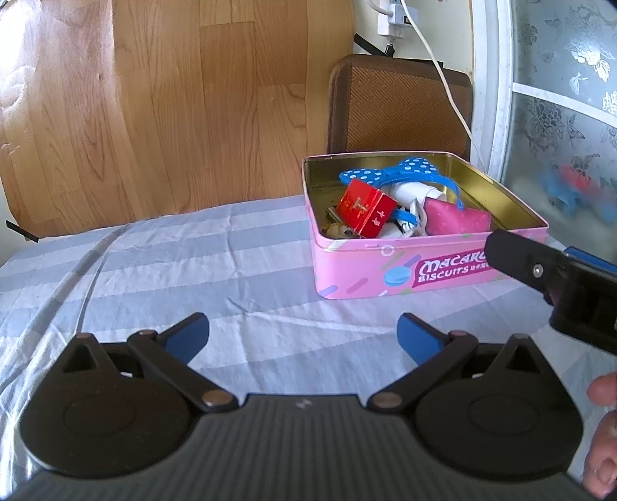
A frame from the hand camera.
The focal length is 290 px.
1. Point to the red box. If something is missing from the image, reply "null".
(366, 210)
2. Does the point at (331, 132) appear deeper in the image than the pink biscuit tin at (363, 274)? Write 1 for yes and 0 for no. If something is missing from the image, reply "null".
1
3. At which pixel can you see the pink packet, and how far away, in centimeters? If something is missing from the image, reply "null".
(455, 220), 33.4 cm
